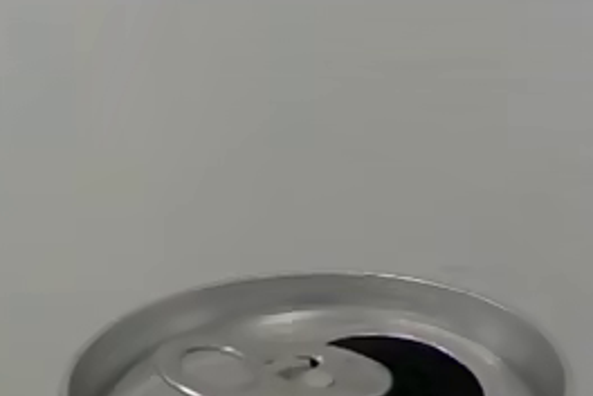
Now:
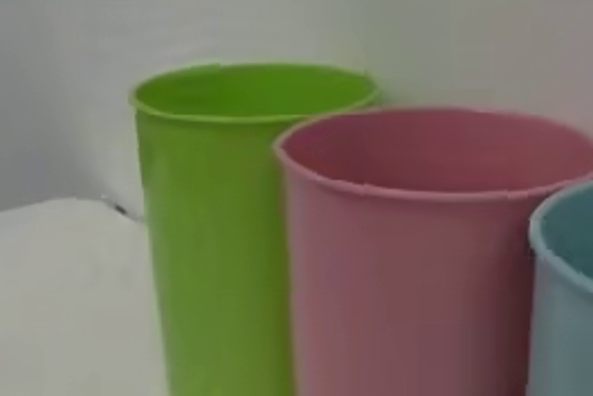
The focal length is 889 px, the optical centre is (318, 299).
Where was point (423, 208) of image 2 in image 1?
out of view
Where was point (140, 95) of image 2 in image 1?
out of view
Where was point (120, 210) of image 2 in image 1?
out of view
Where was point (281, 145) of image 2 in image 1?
out of view
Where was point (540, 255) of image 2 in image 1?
out of view
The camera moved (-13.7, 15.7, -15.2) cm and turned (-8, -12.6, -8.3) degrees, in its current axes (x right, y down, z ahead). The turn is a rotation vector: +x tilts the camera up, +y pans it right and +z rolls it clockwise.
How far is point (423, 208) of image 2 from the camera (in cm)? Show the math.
Same point in image 1: out of view, so can't triangulate
Depth by eye: about 36.8 cm
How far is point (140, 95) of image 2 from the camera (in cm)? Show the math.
Same point in image 1: out of view, so can't triangulate
Depth by eye: about 57.6 cm
